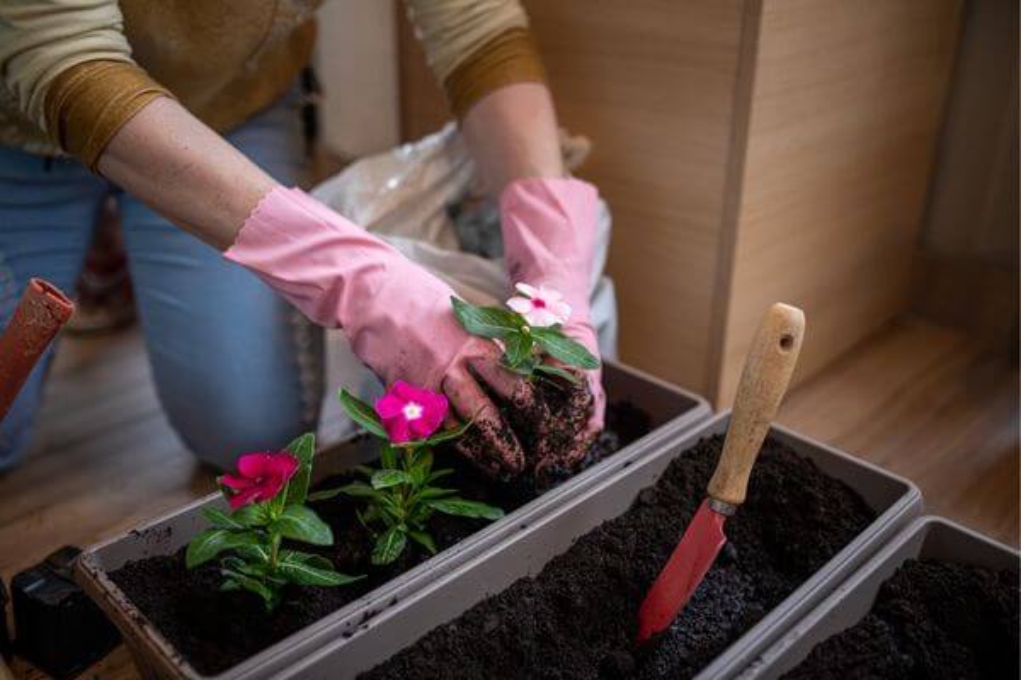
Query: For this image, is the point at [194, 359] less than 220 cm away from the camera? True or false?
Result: True.
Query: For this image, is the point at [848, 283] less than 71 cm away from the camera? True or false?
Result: False.
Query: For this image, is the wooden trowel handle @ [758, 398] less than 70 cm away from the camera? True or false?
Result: False.
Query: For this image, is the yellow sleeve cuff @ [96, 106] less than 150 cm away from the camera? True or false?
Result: True.
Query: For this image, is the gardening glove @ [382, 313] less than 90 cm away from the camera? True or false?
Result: False.
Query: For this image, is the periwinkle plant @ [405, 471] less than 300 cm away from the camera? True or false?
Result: True.
